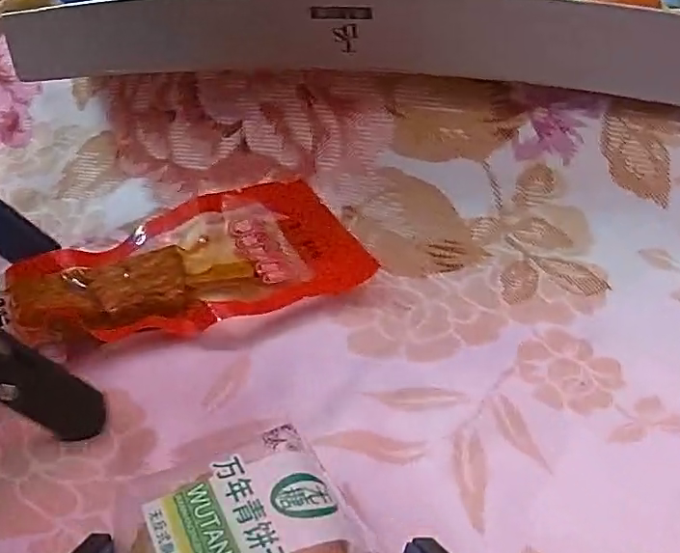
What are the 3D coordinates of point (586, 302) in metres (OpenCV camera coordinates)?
(0.089, 0.007, 0.249)

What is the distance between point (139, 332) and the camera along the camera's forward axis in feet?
0.799

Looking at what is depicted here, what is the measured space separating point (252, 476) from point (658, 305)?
7.02 inches

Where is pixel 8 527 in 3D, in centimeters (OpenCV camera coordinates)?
(-9.1, 6.8, 17.3)

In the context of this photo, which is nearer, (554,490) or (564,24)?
(554,490)

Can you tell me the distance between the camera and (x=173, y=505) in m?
0.125

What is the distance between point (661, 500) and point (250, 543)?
0.389 feet

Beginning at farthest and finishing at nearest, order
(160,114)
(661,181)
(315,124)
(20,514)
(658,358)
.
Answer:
(160,114) > (315,124) > (661,181) > (658,358) > (20,514)

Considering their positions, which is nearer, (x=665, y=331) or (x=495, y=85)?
(x=665, y=331)

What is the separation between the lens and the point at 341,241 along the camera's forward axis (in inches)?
10.60

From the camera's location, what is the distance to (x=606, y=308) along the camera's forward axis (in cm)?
24.6

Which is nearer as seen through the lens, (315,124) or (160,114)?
(315,124)

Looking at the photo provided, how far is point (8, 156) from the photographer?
13.76 inches

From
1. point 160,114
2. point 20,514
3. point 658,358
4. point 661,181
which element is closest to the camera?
point 20,514

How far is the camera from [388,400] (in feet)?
0.694

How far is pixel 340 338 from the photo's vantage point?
0.237 meters

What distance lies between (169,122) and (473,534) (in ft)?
0.814

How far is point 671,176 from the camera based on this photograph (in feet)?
0.842

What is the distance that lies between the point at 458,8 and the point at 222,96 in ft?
0.413

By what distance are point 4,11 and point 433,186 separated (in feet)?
0.706

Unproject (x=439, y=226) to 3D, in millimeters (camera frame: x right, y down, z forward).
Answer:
(40, -20, 285)

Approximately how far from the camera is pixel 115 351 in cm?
23.8

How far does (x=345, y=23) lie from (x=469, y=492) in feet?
0.580
